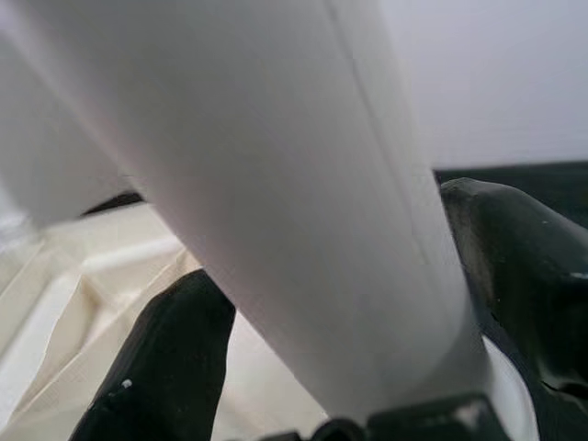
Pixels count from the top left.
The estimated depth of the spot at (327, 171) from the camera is 6 centimeters.
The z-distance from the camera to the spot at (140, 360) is 7 centimeters.
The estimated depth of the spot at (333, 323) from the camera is 6 centimeters.
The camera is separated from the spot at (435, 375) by 7 centimeters.
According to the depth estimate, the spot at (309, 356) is 7 centimeters from the camera.
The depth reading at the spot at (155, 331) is 7 centimeters.
